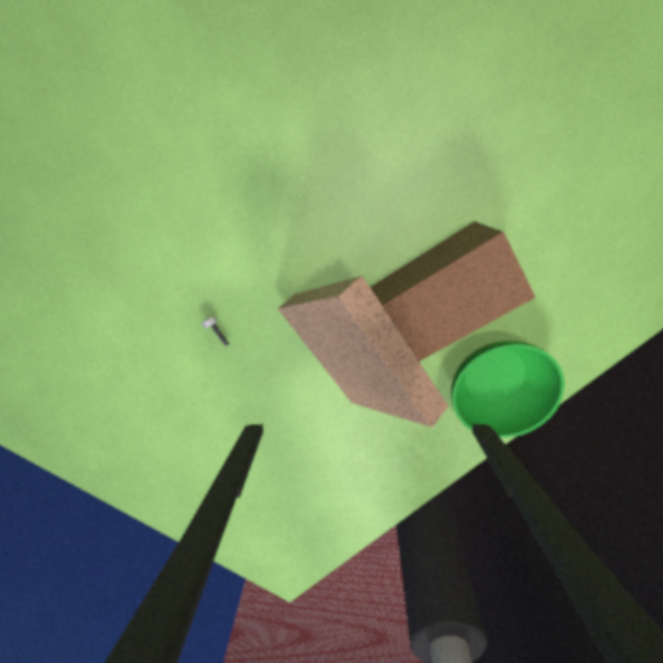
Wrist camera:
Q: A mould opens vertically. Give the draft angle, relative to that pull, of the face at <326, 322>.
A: 39°
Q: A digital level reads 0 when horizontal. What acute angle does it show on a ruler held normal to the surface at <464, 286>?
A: 90°
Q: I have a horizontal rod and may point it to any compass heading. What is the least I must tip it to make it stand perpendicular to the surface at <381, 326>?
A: 51°
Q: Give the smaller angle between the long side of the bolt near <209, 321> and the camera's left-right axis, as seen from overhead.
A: 60°
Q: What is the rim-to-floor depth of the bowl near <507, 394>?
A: 1.0 in
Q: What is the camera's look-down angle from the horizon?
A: 66°
